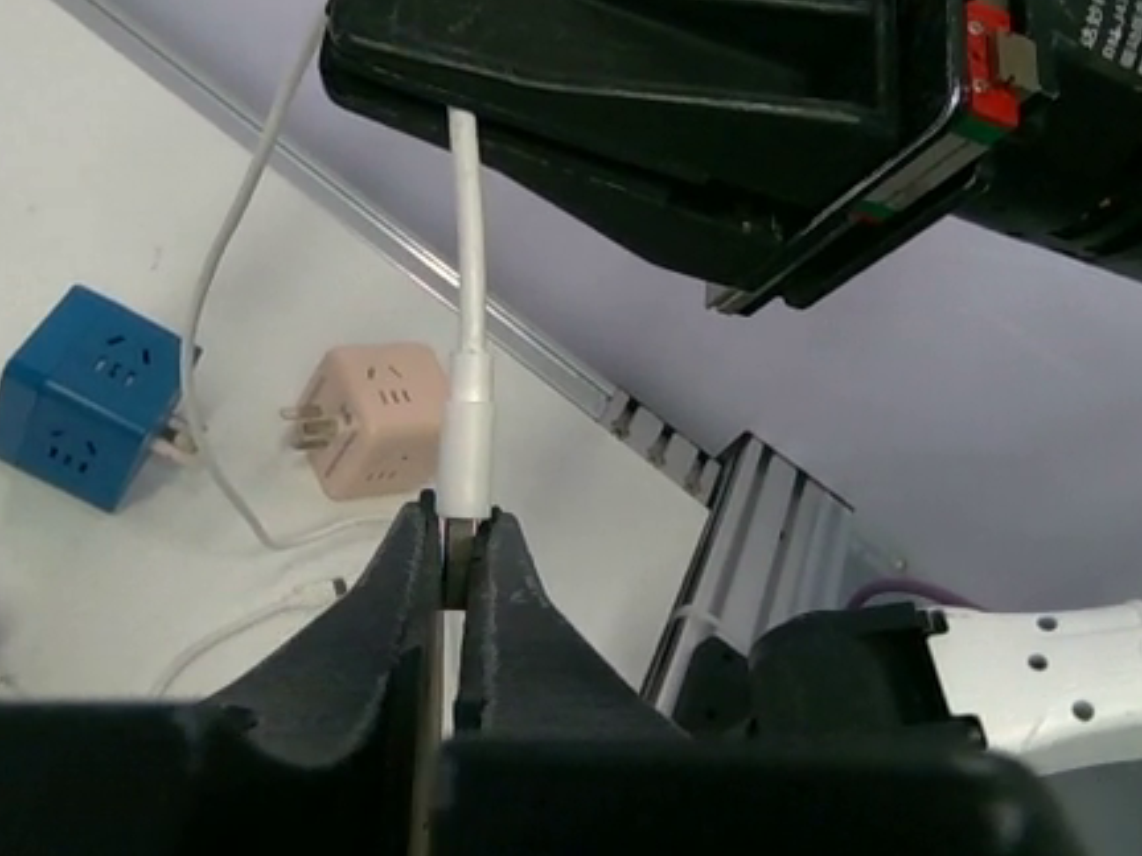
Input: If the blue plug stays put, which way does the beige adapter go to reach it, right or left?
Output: left
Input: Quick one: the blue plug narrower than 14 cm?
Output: yes
